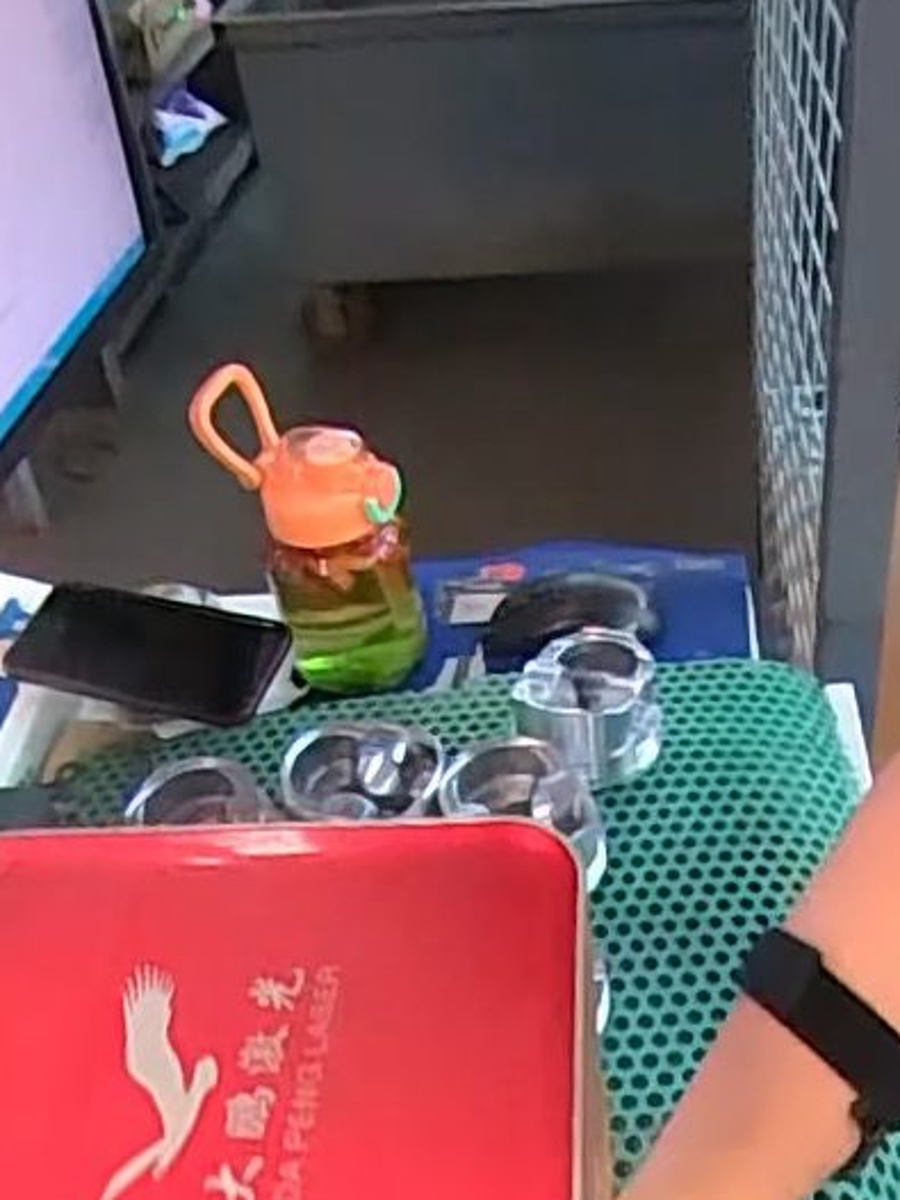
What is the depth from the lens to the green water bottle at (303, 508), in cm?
80.7
